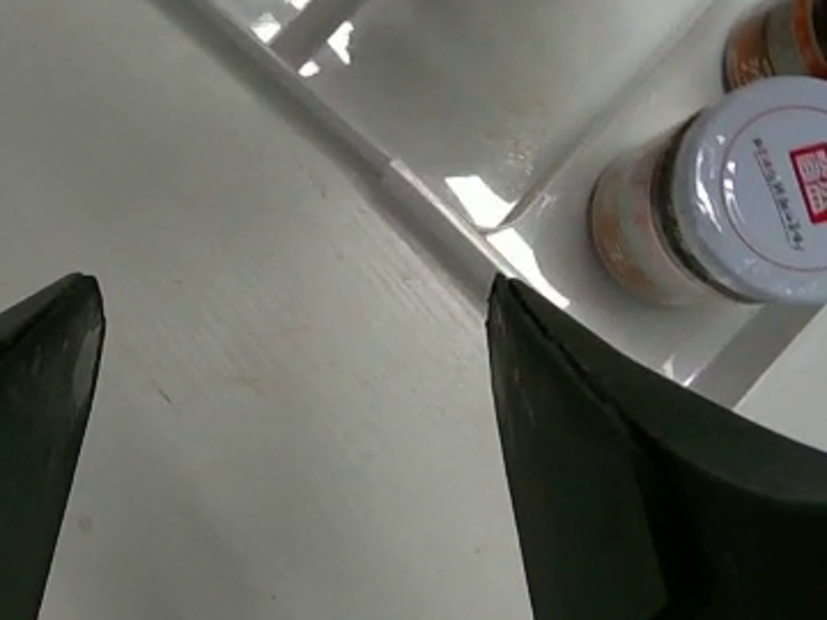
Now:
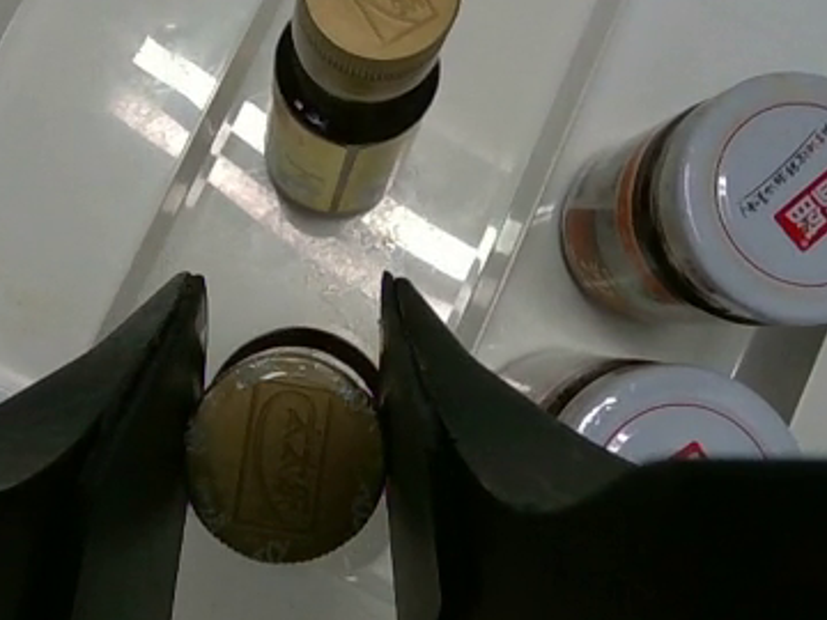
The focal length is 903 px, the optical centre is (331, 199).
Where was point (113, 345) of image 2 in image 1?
on the gripper
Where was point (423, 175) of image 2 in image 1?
out of view
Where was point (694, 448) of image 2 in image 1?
[822, 149]
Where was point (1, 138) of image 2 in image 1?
out of view
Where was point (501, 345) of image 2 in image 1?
[647, 122]
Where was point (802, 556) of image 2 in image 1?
on the gripper
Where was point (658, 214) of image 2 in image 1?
out of view
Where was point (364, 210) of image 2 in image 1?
out of view
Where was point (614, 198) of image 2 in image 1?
out of view
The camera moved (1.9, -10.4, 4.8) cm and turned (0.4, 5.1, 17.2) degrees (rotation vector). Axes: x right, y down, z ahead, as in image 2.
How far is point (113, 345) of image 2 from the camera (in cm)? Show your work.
Same point in image 1: it moves with the camera, so can't triangulate
Depth by eye ≈ 11.1 cm
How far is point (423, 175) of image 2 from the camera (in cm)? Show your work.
Same point in image 1: out of view, so can't triangulate
Depth by eye ≈ 30.3 cm
